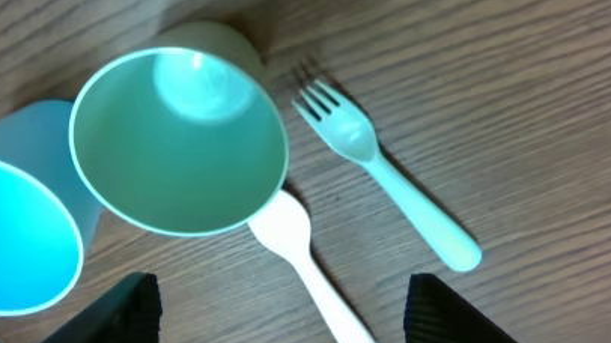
The white spoon located at (280, 224) — how far ahead of the fingertips along the approach axis?
(A) 15.4 centimetres
(B) 30.0 centimetres
(A) 15.4 centimetres
how much distance between gripper fingers and the green cup located at (176, 133)
(A) 16.0 centimetres
(B) 9.7 centimetres
(A) 16.0 centimetres
In which direction and by how much should the end effector translate sideways to align with the white spoon located at (280, 224)?
right: 0.3 centimetres
